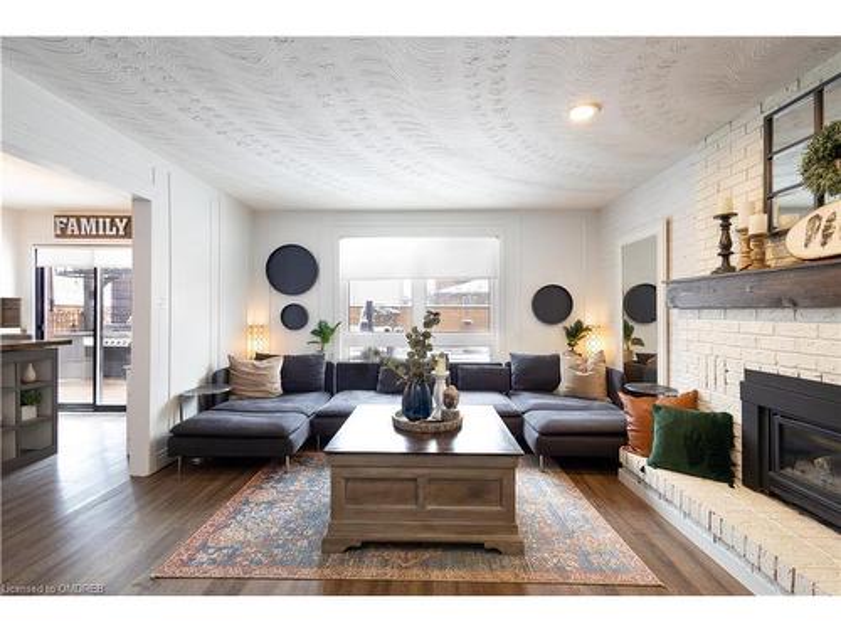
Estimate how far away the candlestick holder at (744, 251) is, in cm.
257.5
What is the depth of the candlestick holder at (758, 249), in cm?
245.9
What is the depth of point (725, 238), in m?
2.697
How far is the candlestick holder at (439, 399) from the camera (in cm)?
305.5
